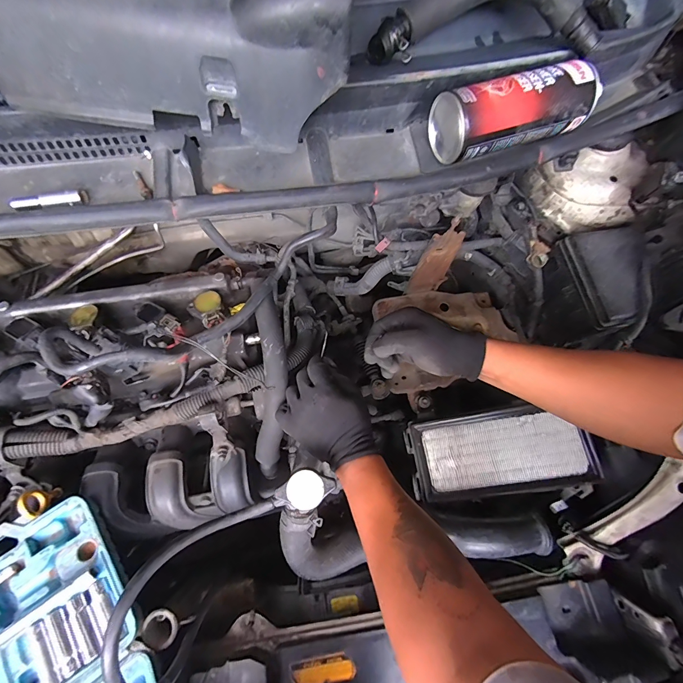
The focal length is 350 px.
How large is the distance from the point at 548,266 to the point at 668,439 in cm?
30.6

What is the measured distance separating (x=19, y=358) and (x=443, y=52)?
573mm

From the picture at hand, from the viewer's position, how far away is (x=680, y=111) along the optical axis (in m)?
0.406

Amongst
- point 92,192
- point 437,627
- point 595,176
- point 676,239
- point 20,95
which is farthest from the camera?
point 595,176

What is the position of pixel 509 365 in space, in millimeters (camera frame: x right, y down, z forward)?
(186, 26, 384)

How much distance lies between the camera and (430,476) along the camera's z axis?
556mm

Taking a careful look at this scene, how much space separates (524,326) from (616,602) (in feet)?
1.251

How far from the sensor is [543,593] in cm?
45.2

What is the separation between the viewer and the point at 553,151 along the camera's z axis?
15.12 inches

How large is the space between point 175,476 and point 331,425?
23.2cm

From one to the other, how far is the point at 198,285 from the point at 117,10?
12.28 inches

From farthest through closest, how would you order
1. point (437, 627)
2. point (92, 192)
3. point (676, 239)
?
point (676, 239), point (92, 192), point (437, 627)

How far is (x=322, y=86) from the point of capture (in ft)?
0.919

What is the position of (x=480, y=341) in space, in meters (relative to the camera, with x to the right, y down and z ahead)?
(0.157, 0.000, 0.393)

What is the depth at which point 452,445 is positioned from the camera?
562mm

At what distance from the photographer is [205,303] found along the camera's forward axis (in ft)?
1.634

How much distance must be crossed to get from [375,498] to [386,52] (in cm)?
44.8

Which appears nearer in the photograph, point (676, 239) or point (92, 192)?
point (92, 192)

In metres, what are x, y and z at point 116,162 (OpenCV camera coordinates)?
(-0.233, -0.185, 0.360)

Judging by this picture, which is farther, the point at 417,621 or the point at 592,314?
the point at 592,314

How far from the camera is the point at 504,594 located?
44.2cm

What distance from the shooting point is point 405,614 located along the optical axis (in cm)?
25.3

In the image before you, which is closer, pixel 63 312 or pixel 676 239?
pixel 676 239
